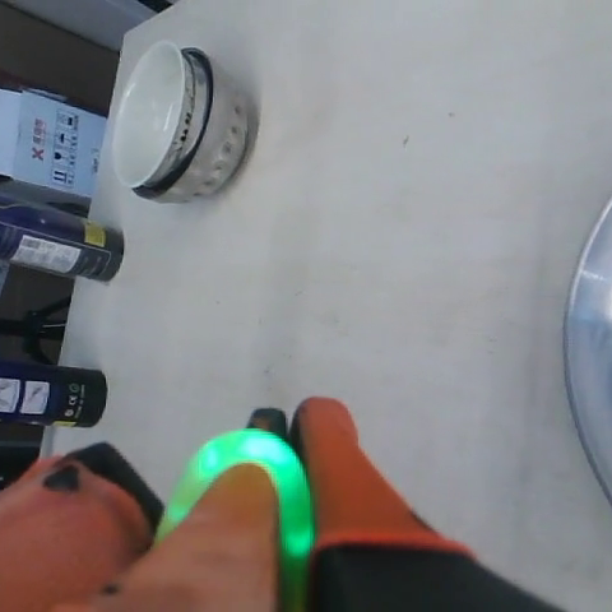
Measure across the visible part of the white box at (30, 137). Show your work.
Physical span ≈ 23.4 cm
Edge pixels: (18, 182), (44, 92)
Span in pixels = sqrt((44 - 18)^2 + (182 - 92)^2) = 94 px
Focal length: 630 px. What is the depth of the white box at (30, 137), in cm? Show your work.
Depth = focal length * physical span / span in pixels = 630 * 23.4 / 94 = 156.8 cm
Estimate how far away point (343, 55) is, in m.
0.487
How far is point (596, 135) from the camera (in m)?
0.329
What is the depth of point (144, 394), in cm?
60.7
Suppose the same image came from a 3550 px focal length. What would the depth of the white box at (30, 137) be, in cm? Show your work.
Depth = focal length * physical span / span in pixels = 3550 * 23.4 / 94 = 883.7 cm
